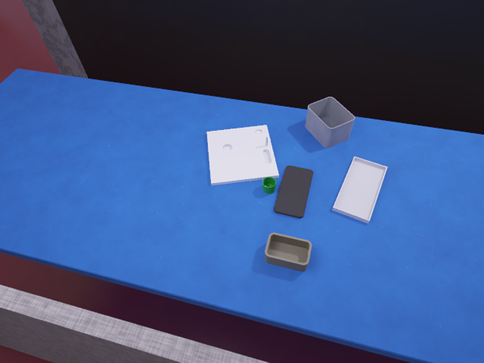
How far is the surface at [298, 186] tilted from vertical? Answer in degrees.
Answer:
90
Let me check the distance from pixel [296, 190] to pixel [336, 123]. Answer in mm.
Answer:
264
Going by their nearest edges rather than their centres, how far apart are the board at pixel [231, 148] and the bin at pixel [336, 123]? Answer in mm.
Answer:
105
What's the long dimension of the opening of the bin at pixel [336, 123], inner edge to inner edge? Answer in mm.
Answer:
100
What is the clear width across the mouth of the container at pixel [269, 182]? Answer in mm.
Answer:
29
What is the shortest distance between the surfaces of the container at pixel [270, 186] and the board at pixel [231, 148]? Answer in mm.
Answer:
16
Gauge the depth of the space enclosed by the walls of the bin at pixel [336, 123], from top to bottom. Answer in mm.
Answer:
67
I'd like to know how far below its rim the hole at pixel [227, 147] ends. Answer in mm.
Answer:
8
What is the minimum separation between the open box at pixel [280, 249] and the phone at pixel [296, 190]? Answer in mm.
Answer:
66
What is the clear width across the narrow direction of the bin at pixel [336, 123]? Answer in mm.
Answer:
77
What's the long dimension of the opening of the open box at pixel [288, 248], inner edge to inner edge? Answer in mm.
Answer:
79
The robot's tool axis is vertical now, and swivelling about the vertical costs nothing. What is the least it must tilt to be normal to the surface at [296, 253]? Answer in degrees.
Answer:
0
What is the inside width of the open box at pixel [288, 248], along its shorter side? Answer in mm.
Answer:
47
